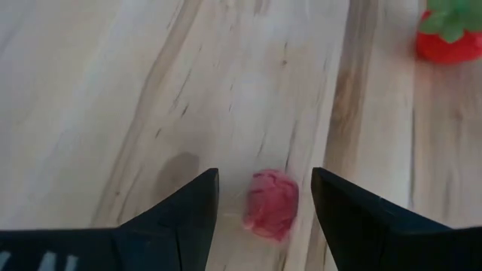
Question: How far am I from the small pink berry at (272, 203), measured at the fingertips? In cm, please. Reply in plain English.
Answer: Distance from the claw tips to the small pink berry at (272, 203) is estimated at 1.9cm.

